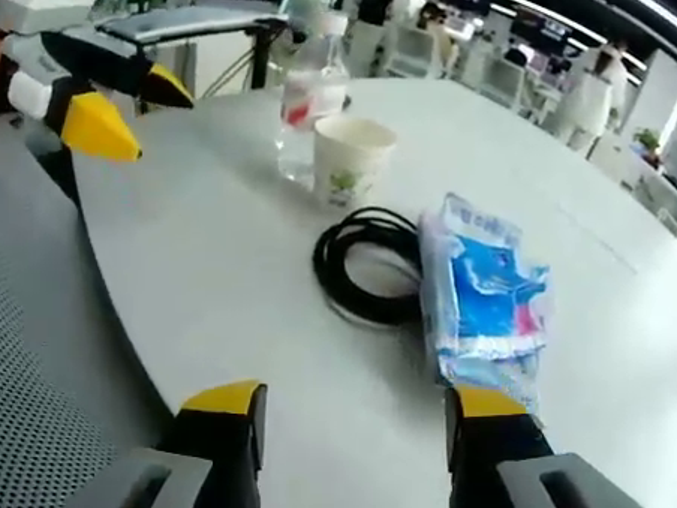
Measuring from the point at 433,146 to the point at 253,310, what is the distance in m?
0.41

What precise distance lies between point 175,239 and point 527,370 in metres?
0.31

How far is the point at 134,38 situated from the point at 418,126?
49.5 centimetres

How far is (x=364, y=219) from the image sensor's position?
287 mm

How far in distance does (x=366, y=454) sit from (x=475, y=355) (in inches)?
3.56

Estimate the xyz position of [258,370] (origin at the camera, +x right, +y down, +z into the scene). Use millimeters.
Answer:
(-51, 74, 187)

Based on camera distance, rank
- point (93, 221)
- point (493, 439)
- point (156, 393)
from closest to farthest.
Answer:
point (493, 439) → point (156, 393) → point (93, 221)

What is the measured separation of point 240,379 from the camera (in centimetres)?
18.0

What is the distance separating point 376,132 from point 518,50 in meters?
2.60

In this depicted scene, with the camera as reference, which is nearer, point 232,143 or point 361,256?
point 361,256

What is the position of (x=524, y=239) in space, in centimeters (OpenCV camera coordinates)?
(23.6, -1.6, 35.2)

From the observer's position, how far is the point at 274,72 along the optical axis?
9.963ft

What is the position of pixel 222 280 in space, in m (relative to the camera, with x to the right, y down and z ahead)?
(-0.088, 0.021, 0.229)

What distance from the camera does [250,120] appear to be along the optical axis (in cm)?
42.5

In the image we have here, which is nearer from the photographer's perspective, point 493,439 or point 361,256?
point 493,439

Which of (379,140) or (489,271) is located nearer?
(489,271)

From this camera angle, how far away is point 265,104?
1.575 ft

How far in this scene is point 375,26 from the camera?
2753mm

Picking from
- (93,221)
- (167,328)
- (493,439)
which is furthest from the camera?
(93,221)

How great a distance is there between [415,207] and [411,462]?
0.862 ft

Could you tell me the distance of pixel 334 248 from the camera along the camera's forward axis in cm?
26.1

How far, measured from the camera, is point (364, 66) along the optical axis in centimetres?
308.4

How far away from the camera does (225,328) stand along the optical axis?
0.20 metres
